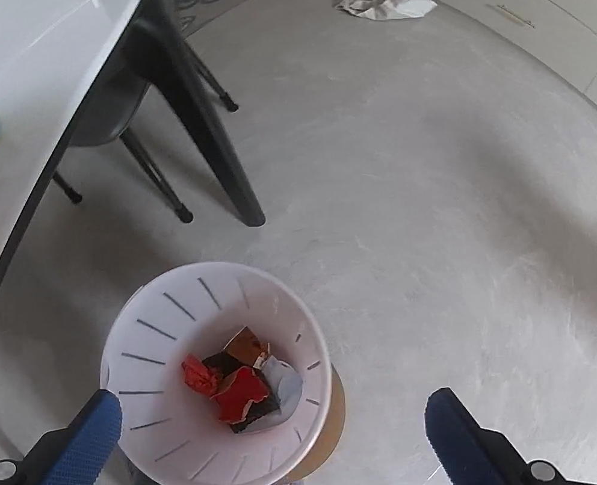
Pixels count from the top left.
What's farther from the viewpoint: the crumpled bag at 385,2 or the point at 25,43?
the crumpled bag at 385,2
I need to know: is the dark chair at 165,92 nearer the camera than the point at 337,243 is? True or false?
true
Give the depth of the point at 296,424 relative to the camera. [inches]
16.6 inches
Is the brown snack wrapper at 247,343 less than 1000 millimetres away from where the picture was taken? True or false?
true
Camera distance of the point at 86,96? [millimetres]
218 millimetres
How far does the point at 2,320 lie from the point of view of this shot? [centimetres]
90.7 centimetres
